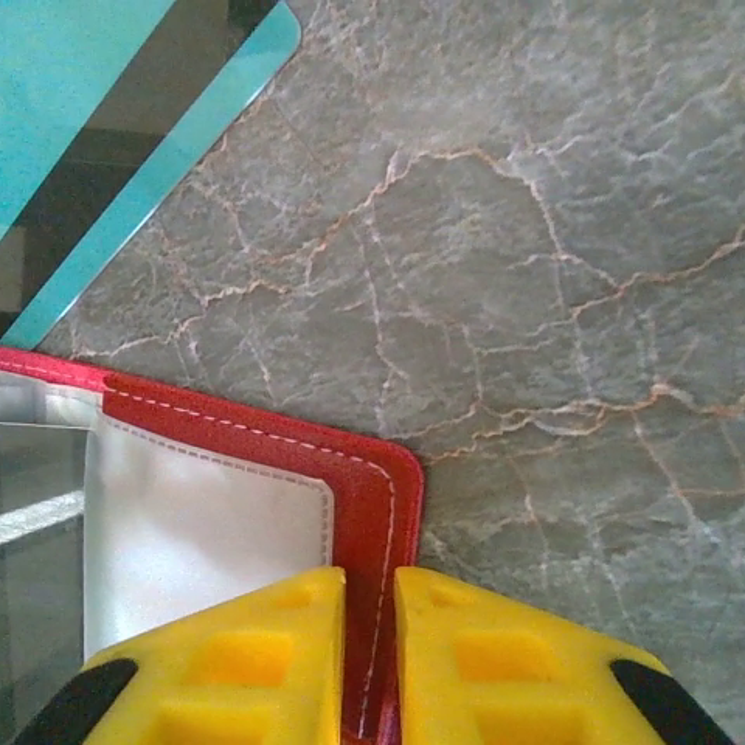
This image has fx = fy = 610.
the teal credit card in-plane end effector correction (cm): 5 to the left and 7 up
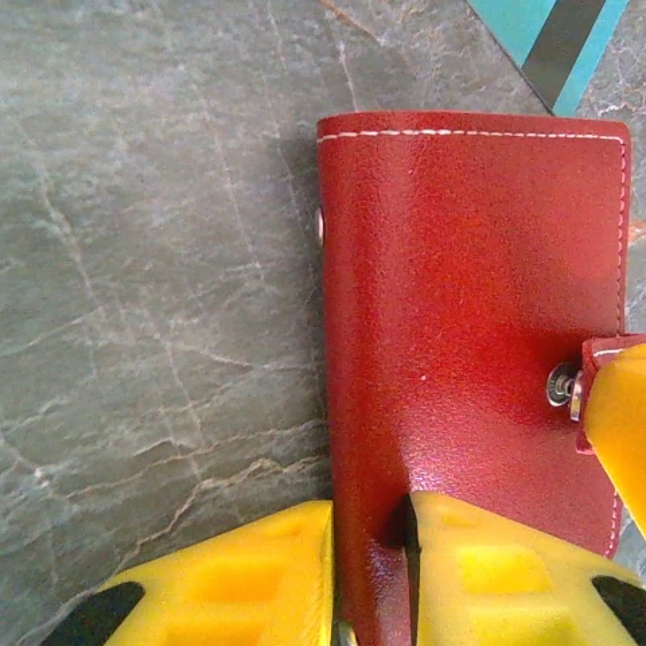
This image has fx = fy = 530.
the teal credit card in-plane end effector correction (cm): 4 to the right and 8 up
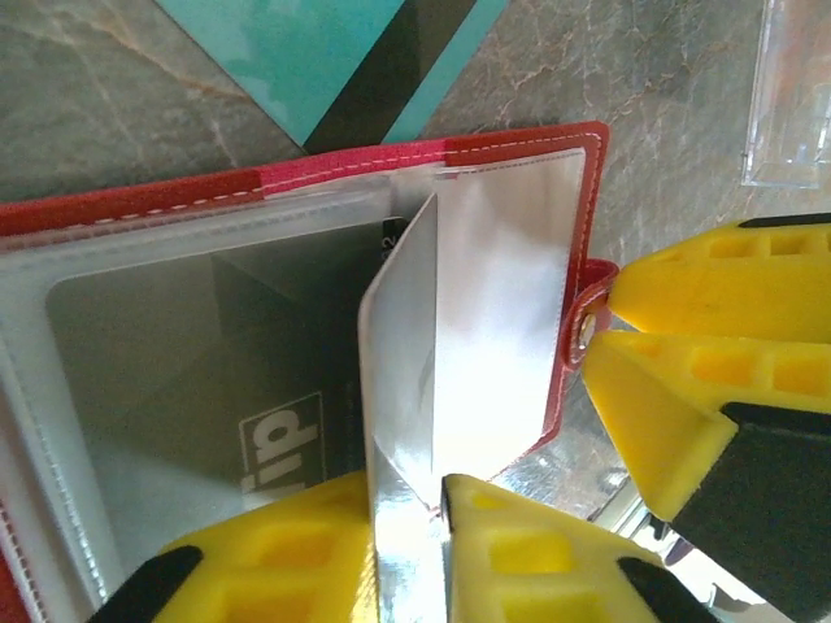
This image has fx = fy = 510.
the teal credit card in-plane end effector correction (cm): 1 to the left and 7 up
